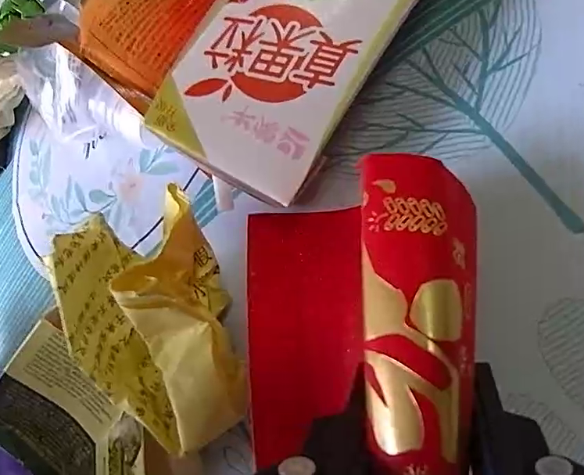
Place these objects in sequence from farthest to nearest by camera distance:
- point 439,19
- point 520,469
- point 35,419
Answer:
point 35,419 > point 439,19 > point 520,469

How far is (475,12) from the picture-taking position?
149mm

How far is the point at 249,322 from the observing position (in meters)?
0.142

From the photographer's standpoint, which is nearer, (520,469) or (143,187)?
(520,469)

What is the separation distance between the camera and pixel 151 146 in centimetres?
21.2

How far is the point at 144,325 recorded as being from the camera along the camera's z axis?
13.6 centimetres

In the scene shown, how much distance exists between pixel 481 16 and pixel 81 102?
18.8 centimetres

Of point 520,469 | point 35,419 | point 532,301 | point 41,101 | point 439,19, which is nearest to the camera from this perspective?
point 520,469

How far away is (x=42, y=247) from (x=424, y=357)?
0.234 meters

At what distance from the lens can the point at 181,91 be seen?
0.129 meters

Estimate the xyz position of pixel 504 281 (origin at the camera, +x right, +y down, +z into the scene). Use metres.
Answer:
(0.061, 0.013, 0.128)

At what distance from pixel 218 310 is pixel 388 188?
0.079 metres

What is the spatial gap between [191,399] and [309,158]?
81 millimetres

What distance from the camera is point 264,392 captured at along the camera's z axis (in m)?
0.136

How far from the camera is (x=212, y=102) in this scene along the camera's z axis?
12.9 centimetres

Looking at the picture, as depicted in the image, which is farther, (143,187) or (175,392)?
(143,187)

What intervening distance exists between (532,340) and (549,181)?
4.8cm

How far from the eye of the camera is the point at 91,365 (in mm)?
139

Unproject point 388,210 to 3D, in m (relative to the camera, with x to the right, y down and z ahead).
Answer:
(0.019, -0.005, 0.095)

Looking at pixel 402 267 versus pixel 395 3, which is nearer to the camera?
pixel 402 267

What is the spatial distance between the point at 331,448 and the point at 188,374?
65mm

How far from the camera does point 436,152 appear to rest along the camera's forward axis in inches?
5.74

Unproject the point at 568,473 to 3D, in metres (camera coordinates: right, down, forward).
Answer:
(0.047, 0.043, 0.067)
